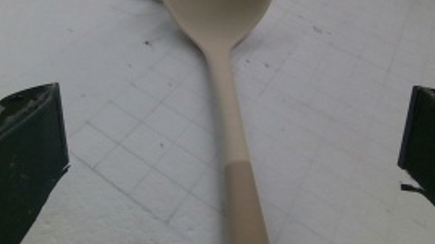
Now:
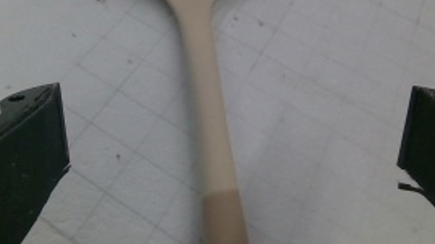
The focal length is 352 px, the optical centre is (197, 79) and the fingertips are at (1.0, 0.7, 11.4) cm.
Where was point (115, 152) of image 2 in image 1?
[159, 142]
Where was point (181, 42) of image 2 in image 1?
[208, 73]
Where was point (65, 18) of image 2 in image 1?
[123, 54]
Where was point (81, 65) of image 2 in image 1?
[135, 84]
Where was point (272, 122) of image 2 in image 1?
[276, 130]
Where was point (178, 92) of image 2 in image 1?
[205, 106]
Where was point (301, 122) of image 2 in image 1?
[298, 131]
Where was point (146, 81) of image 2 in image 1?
[182, 98]
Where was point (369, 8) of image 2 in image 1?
[350, 59]
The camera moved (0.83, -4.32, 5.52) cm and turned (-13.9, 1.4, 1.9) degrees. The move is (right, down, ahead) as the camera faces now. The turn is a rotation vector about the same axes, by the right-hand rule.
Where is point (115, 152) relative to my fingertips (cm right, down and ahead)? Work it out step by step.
Match in image 1: (159, 142)
Lens distortion: small
Without the rotation = (159, 142) rotated by (13.9, -1.4, -1.9) degrees = (152, 57)
Shift in y = 57 - 152 = -95 px
Pixels from centre = 57 - 79 = -22 px
Depth = (focal length × move down - pixels from centre × move ahead) / shift = (352 × (-4.32) - (-22) × 5.52) / (-95) = (-1520.64 - (-121.44)) / (-95) = -1399.2 / (-95) = 14.7 cm
Right of the camera = (x - centre x) × depth / focal length = (115 - 197) × 14.7 / 352 = -3.4 cm
Down from the camera = (y - centre y) × depth / focal length = (152 - 79) × 14.7 / 352 = 3.0 cm
Offset = (right, down, depth) - fingertips = (-3.4, 3.0, 14.7) - (1.0, 0.7, 11.4) = (-4.4, 2.3, 3.3) cm
Between the fingers? no
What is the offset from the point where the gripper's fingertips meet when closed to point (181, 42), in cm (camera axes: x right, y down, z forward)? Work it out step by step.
Match in image 1: (208, 73)
Lens distortion: small
Without the rotation = (208, 73) rotated by (13.9, -1.4, -1.9) degrees = (198, -15)
Shift in y = -15 - 42 = -57 px
Pixels from centre = -15 - 79 = -94 px
Depth = (focal length × move down - pixels from centre × move ahead) / shift = (352 × (-4.32) - (-94) × 5.52) / (-57) = (-1520.64 - (-518.88)) / (-57) = -1001.76 / (-57) = 17.6 cm
Right of the camera = (x - centre x) × depth / focal length = (181 - 197) × 17.6 / 352 = -0.8 cm
Down from the camera = (y - centre y) × depth / focal length = (42 - 79) × 17.6 / 352 = -1.9 cm
Offset = (right, down, depth) - fingertips = (-0.8, -1.9, 17.6) - (1.0, 0.7, 11.4) = (-1.8, -2.6, 6.2) cm
Between the fingers? no
